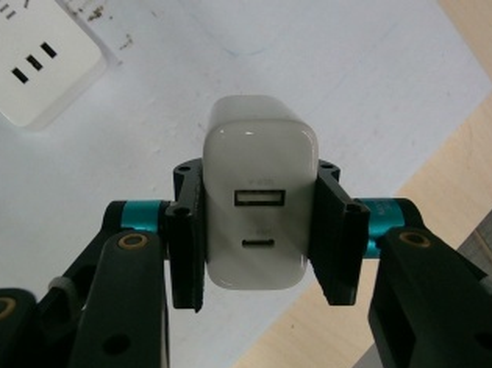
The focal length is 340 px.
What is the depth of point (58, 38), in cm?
25.1
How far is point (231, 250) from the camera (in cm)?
10.7
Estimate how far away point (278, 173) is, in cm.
9.7
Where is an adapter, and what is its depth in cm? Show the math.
Position in the image: (260, 159)
Endpoints: (206, 192), (313, 192)
Size in pixels = 313 − 206 = 107 px
Physical size ≈ 3.1 cm
Depth = focal length × physical size / size in pixels = 340 × 3.1 / 107 = 9.9 cm
